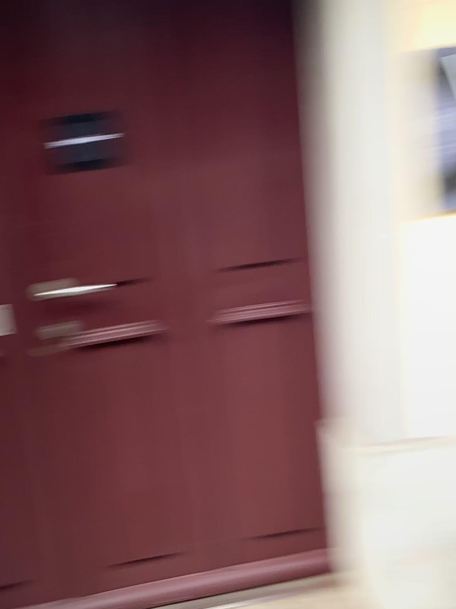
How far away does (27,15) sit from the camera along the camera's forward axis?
5.74ft

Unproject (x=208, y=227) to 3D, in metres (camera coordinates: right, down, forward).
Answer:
(-0.05, -0.21, 1.96)

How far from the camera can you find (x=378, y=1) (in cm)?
175

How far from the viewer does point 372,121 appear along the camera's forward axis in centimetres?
179

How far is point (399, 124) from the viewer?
180 cm

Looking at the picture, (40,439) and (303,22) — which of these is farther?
(40,439)

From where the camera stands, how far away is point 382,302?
1.87 metres

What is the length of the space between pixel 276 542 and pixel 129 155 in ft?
3.95

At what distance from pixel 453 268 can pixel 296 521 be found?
34.7 inches

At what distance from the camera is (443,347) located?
192cm

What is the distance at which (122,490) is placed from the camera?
2.04m

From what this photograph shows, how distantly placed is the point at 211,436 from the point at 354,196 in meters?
0.78

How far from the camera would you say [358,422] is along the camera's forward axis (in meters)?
1.91

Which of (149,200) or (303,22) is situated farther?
(149,200)

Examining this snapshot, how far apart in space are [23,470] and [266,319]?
0.78 metres

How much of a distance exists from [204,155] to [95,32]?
405mm

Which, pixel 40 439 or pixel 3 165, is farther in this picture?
pixel 40 439

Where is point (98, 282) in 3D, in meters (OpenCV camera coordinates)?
(-0.34, -0.06, 1.92)

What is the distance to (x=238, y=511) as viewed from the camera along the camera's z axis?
214cm

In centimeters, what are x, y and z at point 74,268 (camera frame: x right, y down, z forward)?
(-40, -9, 190)

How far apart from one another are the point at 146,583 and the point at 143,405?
0.54 meters
